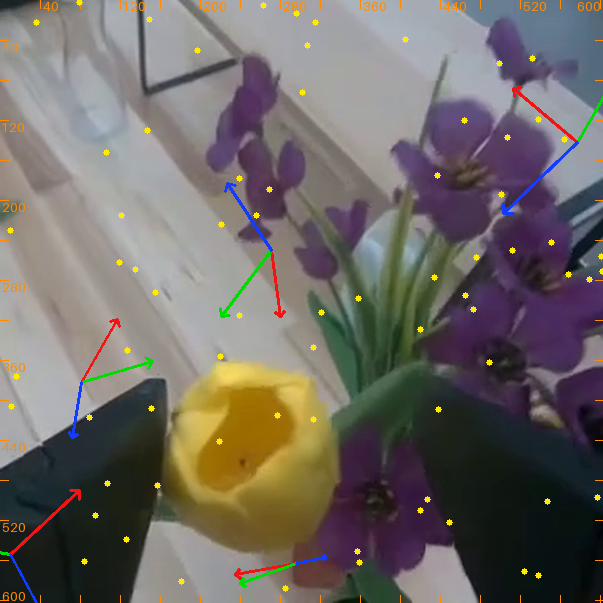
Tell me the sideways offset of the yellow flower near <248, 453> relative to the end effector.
Left: 0.9 cm.
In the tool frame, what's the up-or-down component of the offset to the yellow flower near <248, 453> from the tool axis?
Down: 0.6 cm.
